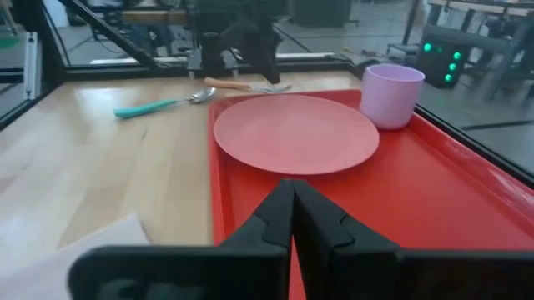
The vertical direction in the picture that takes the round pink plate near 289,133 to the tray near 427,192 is down.
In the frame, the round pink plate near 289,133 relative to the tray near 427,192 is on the left.
